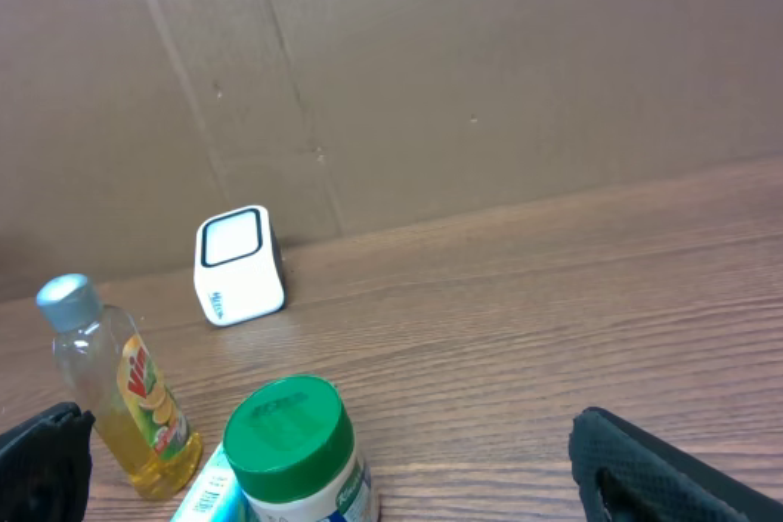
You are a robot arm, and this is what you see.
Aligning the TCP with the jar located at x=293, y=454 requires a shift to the left.
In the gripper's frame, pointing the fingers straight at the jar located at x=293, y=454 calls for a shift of 0.024 m left and 0.111 m down.
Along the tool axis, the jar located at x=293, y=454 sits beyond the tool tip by 0.096 m.
